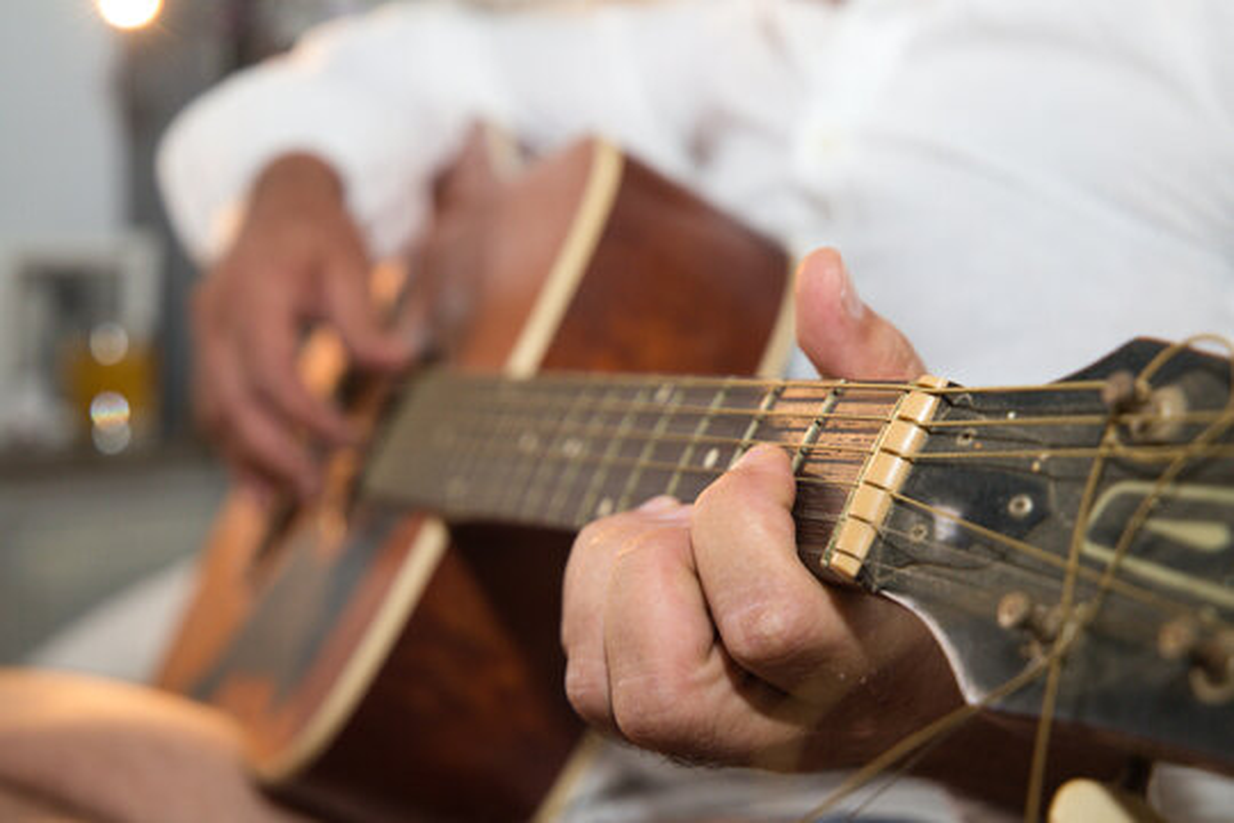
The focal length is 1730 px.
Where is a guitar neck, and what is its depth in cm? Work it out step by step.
Location: (615, 442)
Edge pixels: (373, 460), (890, 419)
Size in the image = √((890 − 373)² + (460 − 419)²) = 519 px
True size ≈ 18.0 cm
Distance = focal length × true size / size in the image = 1730 × 18.0 / 519 = 60.0 cm
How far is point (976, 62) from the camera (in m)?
0.703
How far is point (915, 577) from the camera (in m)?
0.427
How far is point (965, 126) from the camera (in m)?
0.694
